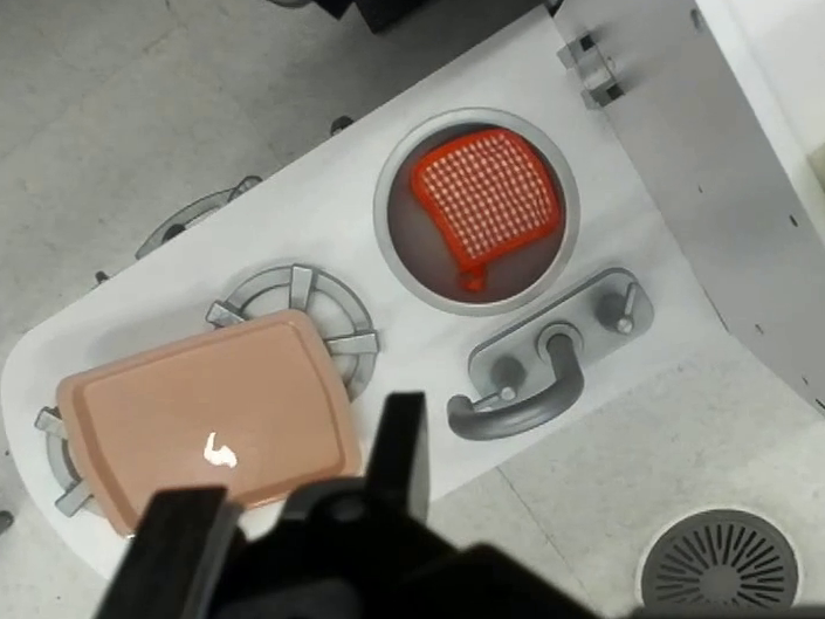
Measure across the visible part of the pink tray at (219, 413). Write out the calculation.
Physical span ≈ 22.3 cm
Opposite edges: (77, 468), (343, 385)
Apparent span = √((343 - 77)² + (468 - 385)²) = 279 px
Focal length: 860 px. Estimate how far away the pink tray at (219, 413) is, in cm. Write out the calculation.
Depth = focal length × physical span / apparent span = 860 × 22.3 / 279 = 68.7 cm
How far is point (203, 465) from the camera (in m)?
0.698
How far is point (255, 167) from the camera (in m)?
1.088
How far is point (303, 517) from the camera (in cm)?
11.4
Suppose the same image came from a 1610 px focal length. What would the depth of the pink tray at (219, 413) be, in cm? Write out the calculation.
Depth = focal length × physical span / apparent span = 1610 × 22.3 / 279 = 128.7 cm
